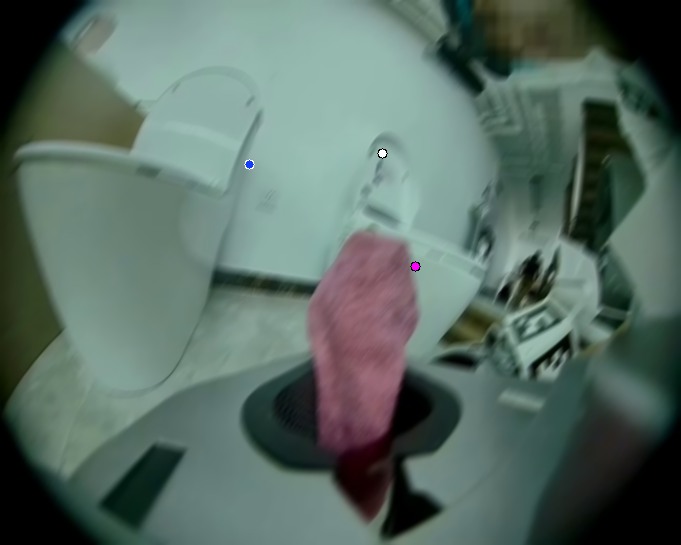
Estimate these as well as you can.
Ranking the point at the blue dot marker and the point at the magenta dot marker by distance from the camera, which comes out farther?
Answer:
the point at the blue dot marker
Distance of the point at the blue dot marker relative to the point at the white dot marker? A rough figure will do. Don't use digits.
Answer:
sixty-seven centimetres
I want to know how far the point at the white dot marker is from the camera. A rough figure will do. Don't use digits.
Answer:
seventy-five centimetres
